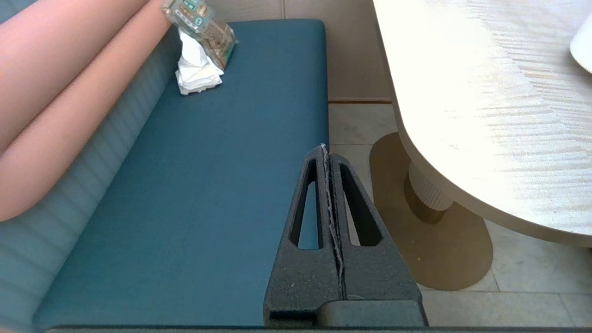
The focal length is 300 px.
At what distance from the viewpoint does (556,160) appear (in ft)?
1.088

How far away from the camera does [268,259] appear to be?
58.8 cm

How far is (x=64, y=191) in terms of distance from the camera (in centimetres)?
63.4

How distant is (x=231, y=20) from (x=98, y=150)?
940 millimetres

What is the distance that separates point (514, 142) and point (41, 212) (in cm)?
79.6

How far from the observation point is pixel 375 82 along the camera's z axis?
5.288ft

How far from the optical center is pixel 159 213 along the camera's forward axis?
0.677 meters

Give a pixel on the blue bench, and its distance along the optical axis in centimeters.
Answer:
(208, 185), 72.4 centimeters

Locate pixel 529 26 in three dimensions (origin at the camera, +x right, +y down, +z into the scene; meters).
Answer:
(0.420, -0.257, 0.533)

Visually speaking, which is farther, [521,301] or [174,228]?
[521,301]

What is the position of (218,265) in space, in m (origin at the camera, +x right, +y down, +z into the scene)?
(-0.150, 0.187, 0.586)

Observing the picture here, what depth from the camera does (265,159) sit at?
769mm

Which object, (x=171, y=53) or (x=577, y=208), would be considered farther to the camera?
(x=171, y=53)

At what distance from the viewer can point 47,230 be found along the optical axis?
1.923ft

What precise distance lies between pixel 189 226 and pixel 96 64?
1.364 ft

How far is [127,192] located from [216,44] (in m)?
0.595

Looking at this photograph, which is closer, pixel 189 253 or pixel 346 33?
pixel 189 253

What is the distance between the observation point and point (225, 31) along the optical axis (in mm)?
1090
